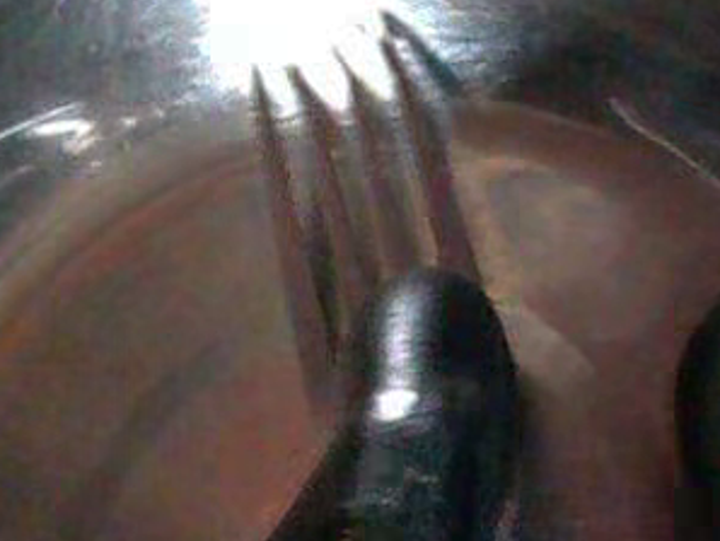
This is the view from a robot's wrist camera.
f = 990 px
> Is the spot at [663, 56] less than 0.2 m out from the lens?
yes
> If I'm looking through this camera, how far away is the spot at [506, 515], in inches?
Depth: 3.9 in.
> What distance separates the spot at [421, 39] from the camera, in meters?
Estimated at 0.126 m.
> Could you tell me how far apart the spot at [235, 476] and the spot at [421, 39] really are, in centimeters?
They're about 5.9 cm apart.
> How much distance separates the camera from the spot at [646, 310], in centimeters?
The camera is 11.1 cm from the spot at [646, 310].
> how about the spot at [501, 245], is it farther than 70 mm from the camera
yes
